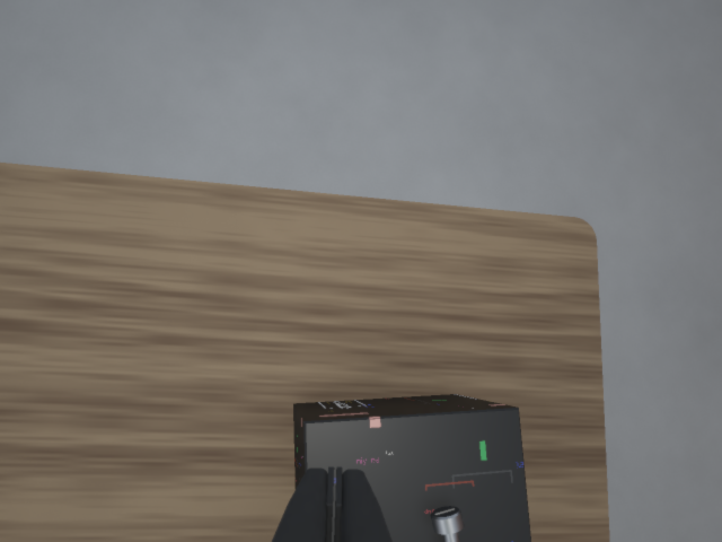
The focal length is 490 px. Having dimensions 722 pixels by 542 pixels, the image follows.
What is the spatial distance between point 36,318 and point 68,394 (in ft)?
0.132

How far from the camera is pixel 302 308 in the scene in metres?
0.262

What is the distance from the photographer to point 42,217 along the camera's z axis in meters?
0.244

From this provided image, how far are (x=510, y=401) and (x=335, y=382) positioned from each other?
0.322ft

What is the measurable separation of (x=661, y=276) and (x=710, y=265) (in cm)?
3.6

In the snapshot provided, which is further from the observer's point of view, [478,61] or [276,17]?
[478,61]

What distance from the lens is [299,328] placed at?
0.260 m

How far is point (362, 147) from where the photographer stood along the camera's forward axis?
28.5 cm

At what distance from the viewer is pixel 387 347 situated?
26.8cm

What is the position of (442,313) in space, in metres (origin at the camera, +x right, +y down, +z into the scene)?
(0.045, 0.024, 0.277)

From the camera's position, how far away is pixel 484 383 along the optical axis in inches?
10.82

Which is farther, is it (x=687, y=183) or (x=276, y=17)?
(x=687, y=183)

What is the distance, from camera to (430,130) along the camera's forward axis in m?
0.295

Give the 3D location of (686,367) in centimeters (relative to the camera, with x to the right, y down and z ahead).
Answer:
(19.4, 5.7, 30.2)

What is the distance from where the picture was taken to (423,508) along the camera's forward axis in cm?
18.9

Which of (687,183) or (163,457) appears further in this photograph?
(687,183)

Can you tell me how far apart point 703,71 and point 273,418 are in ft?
1.171

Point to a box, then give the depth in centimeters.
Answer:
[424, 461], 19.2 centimeters
